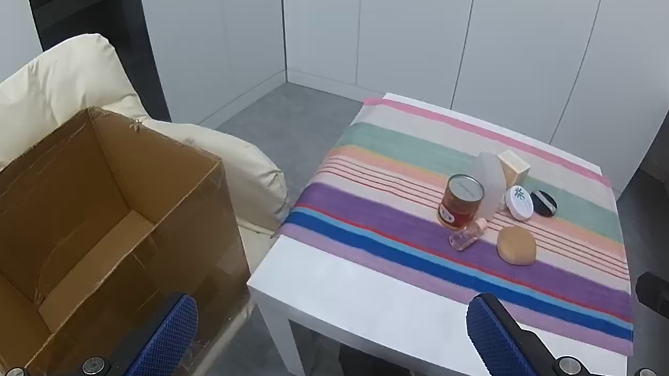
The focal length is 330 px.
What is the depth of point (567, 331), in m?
0.323
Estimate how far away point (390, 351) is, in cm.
33.6
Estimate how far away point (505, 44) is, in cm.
100.3
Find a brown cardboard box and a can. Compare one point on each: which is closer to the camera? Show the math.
Brown cardboard box: at (112, 215), depth ≈ 47.2 cm
Can: at (462, 196), depth ≈ 41.1 cm
Comparison: 41.1 < 47.2
Closer: can
